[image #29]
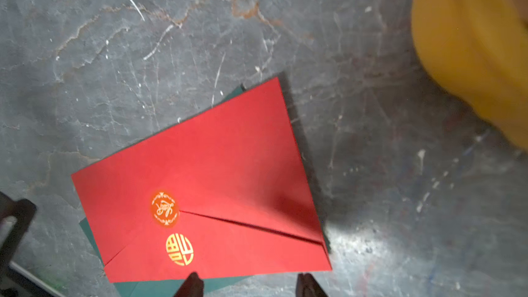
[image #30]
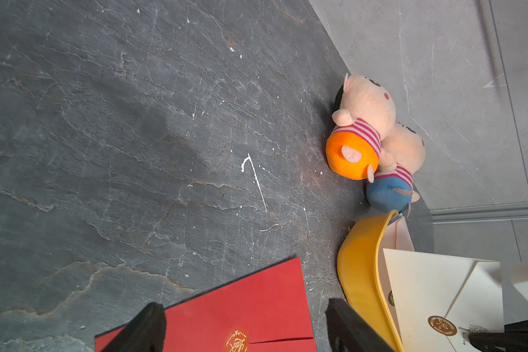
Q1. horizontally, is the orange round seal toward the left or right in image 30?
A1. Right.

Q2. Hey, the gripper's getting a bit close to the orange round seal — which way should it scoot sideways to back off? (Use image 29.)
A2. Right.

